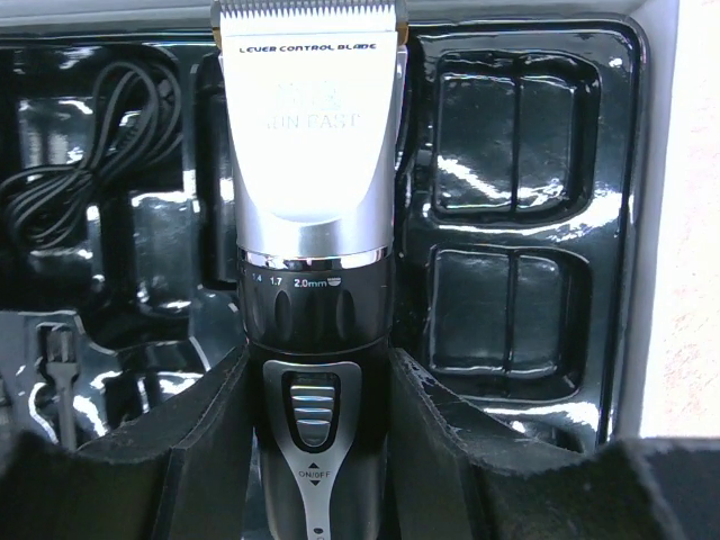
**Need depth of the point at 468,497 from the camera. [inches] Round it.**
Looks like 3in.

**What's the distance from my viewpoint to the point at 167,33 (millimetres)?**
Close to 159mm.

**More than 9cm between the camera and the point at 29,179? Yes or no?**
yes

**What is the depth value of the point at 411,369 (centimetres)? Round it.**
Approximately 12cm.

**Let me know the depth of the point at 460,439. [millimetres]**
Approximately 80mm.

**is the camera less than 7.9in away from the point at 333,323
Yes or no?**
yes

